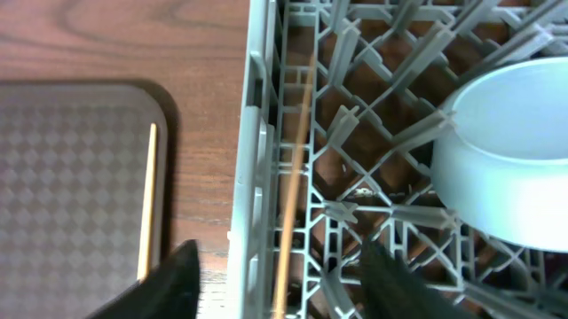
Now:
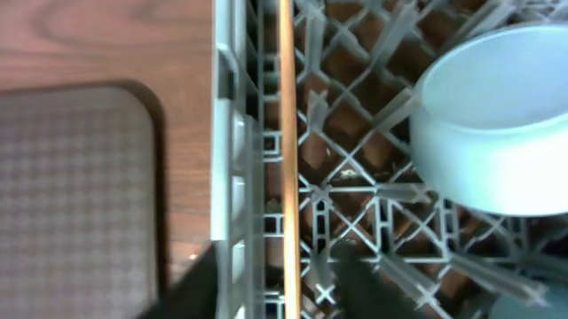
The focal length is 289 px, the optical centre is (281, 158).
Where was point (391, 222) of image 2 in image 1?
[406, 246]
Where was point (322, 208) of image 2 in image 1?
[335, 226]
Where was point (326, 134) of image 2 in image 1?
[344, 150]
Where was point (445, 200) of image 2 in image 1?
[462, 227]
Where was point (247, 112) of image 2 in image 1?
[269, 121]
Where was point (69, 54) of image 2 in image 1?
[88, 49]
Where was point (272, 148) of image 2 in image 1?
[288, 160]
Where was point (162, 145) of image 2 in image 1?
[175, 149]
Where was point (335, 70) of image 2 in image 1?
[356, 87]
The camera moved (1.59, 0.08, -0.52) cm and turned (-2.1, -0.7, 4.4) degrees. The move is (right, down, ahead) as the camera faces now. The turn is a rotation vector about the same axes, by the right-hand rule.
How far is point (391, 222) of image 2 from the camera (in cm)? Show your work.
In image 1: (406, 246)
Lens distortion: small
Corrected for the turn = (406, 246) rotated by (2.1, 0.7, -4.4) degrees = (415, 225)
Shift in x = 415 − 391 = 24 px
Pixels from centre = 415 − 281 = 134 px
Depth = (focal length × move right − pixels from centre × move ahead) ÷ shift = (289 × 1.59 − 134 × (-0.52)) ÷ 24 = (459.51 − (-69.68)) ÷ 24 = 529.19 ÷ 24 = 22.0 cm
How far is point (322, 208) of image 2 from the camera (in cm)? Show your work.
In image 1: (335, 226)
Lens distortion: small
Corrected for the turn = (335, 226) rotated by (2.1, 0.7, -4.4) degrees = (343, 211)
Shift in x = 343 − 322 = 21 px
Pixels from centre = 343 − 281 = 62 px
Depth = (focal length × move right − pixels from centre × move ahead) ÷ shift = (289 × 1.59 − 62 × (-0.52)) ÷ 21 = (459.51 − (-32.24)) ÷ 21 = 491.75 ÷ 21 = 23.4 cm
